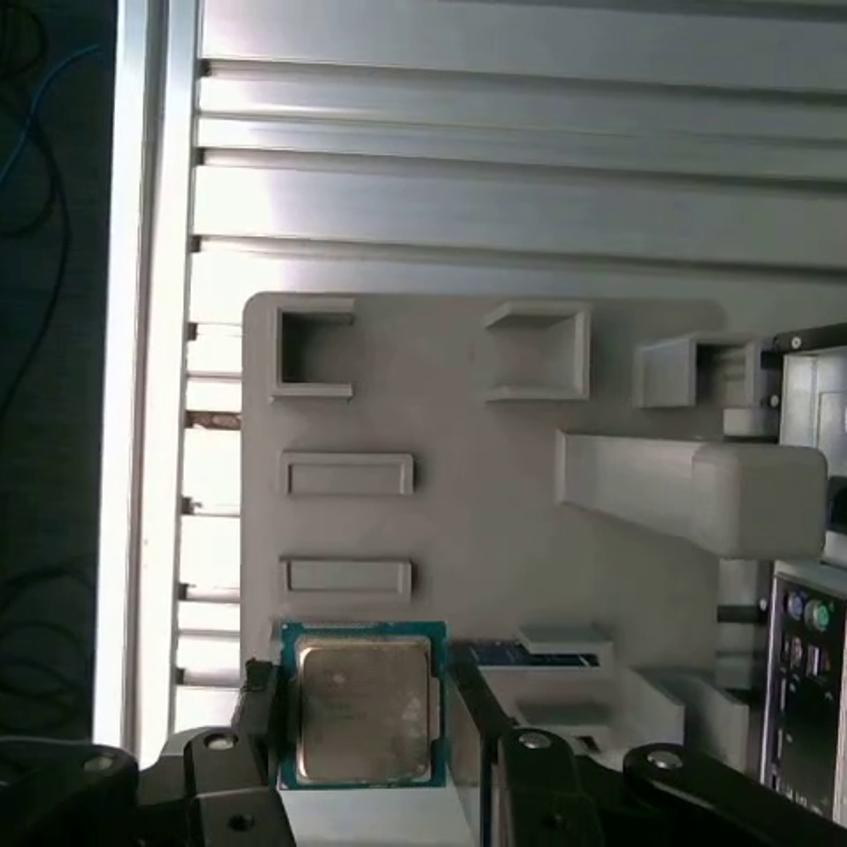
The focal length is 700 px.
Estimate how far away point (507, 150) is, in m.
0.316
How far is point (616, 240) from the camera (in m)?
0.317
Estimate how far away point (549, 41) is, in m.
0.314
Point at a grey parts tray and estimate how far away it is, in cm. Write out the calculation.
Location: (401, 486)
Edge pixels: (477, 637), (484, 296)
Size in the image = sqrt((484 - 477)**2 + (637 - 296)**2) = 341 px
Physical size ~ 15.3 cm
Depth = focal length * physical size / size in the image = 700 * 15.3 / 341 = 31.4 cm
